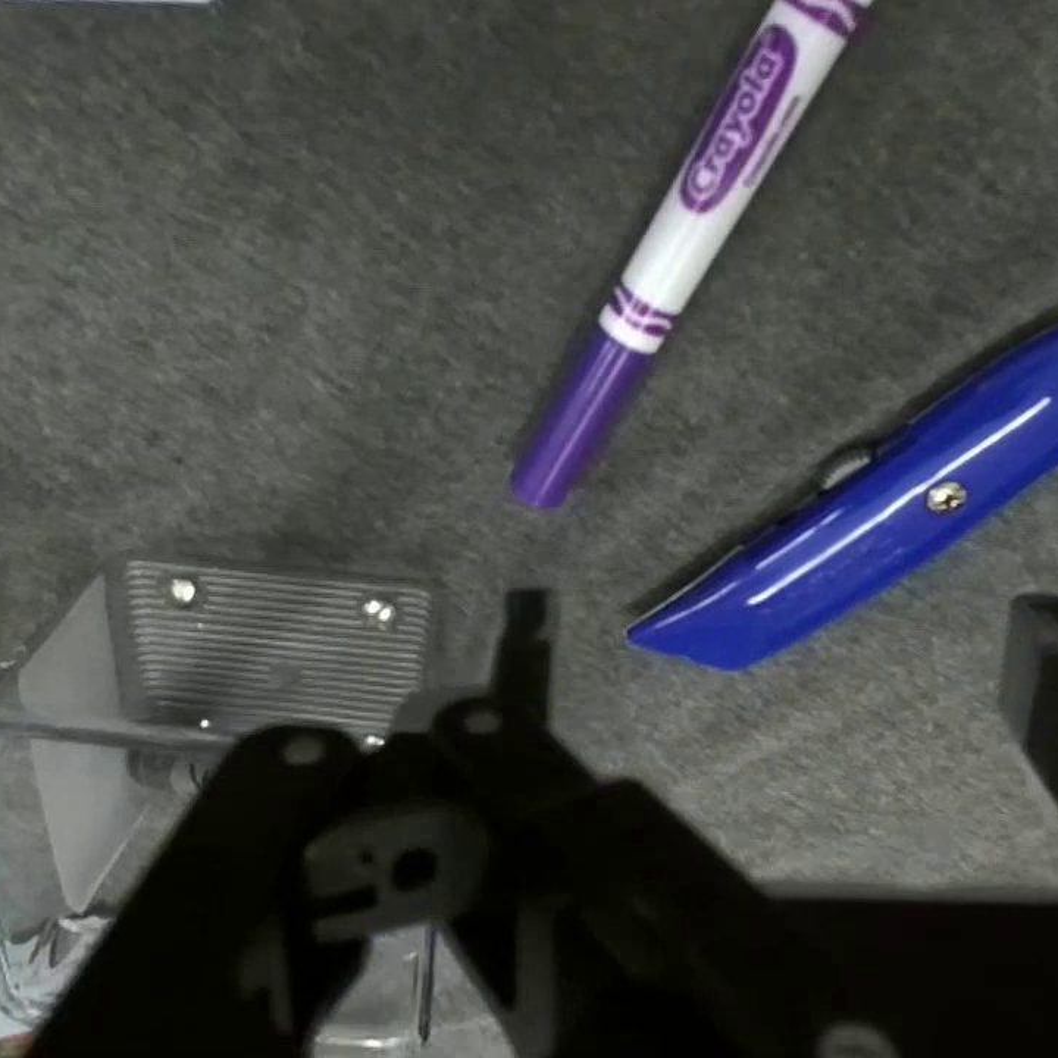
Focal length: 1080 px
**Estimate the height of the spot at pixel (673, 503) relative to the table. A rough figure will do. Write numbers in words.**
zero millimetres

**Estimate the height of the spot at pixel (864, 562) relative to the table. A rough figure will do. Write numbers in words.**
sixteen millimetres

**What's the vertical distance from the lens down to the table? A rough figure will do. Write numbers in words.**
two hundred twenty-five millimetres

